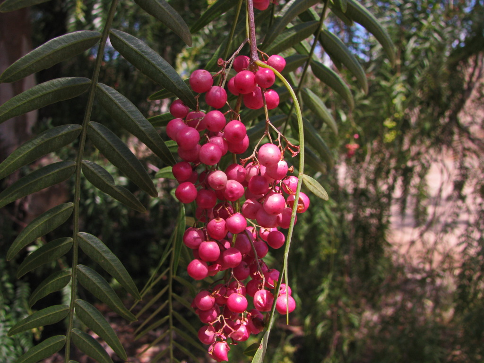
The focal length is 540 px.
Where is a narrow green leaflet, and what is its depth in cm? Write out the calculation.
Pixel: (151, 64)
Edge pixels: (111, 31), (195, 102)
Span in the image = sqrt((195 - 111)**2 + (102 - 31)**2) = 110 px
Real span ~ 3.1 cm
Distance from the camera = focal length * real span / span in the image = 540 * 3.1 / 110 = 15.2 cm
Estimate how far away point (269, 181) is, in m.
0.142
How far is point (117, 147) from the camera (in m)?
0.153
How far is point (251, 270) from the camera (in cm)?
15.9
